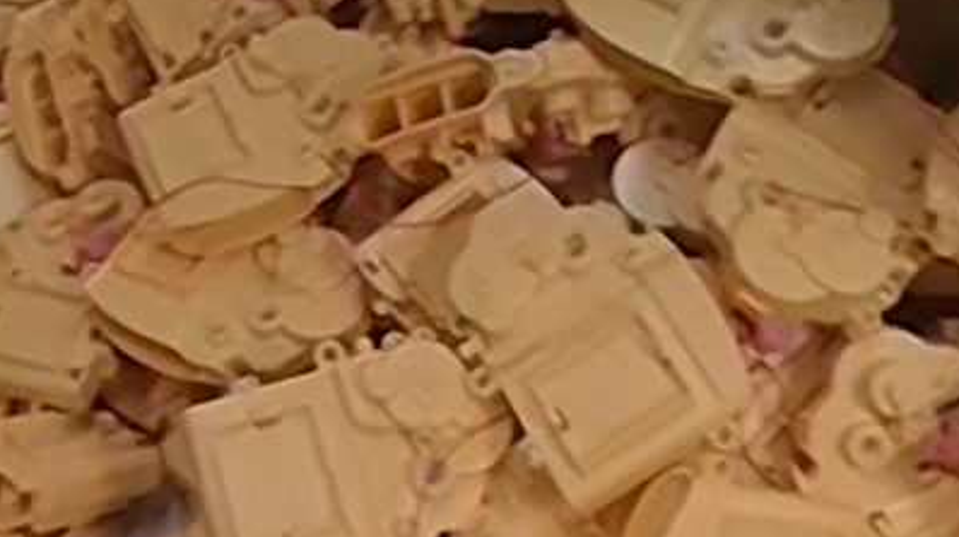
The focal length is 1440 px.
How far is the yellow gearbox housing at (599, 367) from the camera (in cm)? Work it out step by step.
Edges: (511, 193), (673, 465)
Real size ≈ 9.7 cm
Size in pixels = √((673 − 511)² + (465 − 193)²) = 317 px
Depth = focal length × real size ÷ size in pixels = 1440 × 9.7 ÷ 317 = 44.1 cm
